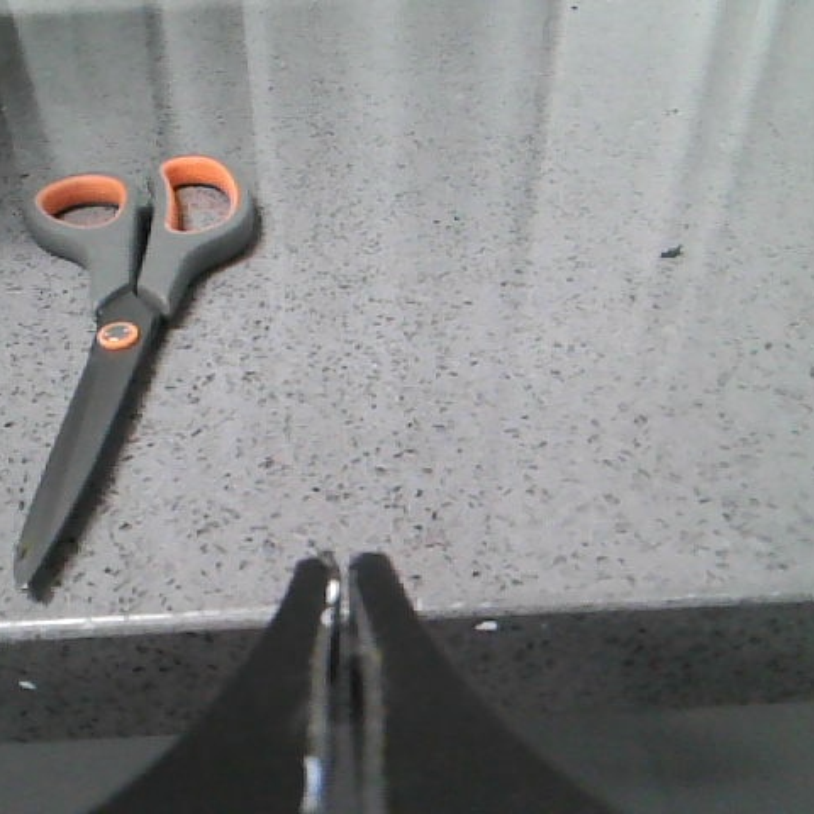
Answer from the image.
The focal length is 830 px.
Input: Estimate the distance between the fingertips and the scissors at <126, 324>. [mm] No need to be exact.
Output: About 136 mm
